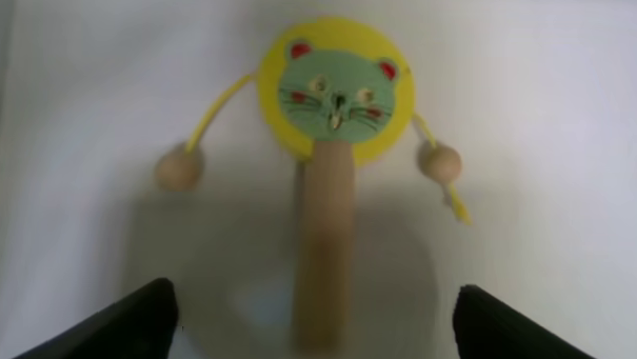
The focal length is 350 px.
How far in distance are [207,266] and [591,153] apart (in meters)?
0.151

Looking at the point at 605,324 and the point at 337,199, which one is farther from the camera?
the point at 605,324

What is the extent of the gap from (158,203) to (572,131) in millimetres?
157

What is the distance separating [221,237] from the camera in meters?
0.111

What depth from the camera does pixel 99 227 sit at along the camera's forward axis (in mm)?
106

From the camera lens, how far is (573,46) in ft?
0.471

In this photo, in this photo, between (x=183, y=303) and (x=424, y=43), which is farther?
(x=424, y=43)

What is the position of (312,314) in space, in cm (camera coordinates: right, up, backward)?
(-0.2, -3.9, -9.8)

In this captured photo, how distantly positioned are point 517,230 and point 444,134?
4.4 cm

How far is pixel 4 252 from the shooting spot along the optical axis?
0.101 m

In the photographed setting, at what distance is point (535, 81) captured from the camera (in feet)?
0.453

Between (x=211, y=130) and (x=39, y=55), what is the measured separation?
0.196 feet

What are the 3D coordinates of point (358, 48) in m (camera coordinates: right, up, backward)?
(0.014, 0.045, -0.118)

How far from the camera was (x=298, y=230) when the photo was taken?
0.115 metres

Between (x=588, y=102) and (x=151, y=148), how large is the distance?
0.552 feet

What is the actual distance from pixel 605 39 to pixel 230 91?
157 millimetres

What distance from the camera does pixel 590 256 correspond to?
0.426ft

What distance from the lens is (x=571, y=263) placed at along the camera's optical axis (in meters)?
0.128

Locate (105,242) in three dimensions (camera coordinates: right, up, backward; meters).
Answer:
(-0.066, -0.020, -0.105)

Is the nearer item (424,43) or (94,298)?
(94,298)

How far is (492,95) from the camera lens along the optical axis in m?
0.134
